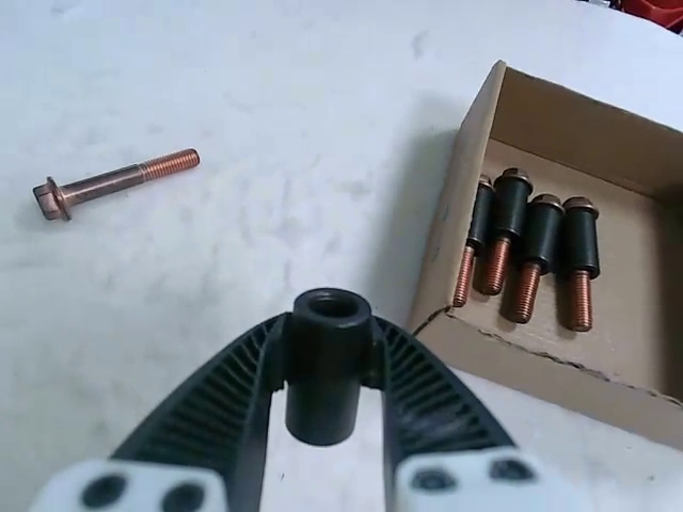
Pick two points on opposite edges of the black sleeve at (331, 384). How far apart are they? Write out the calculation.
Real span ≈ 4.2 cm
Endpoints: (331, 288), (331, 444)
Span in the image = 444 − 288 = 156 px
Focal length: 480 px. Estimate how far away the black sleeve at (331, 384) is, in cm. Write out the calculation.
Distance from the camera = focal length × real span / span in the image = 480 × 4.2 / 156 = 12.9 cm
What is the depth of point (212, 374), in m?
0.104
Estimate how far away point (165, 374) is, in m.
0.196
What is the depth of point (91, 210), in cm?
22.7
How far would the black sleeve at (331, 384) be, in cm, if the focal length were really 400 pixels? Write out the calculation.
Distance from the camera = focal length × real span / span in the image = 400 × 4.2 / 156 = 10.8 cm
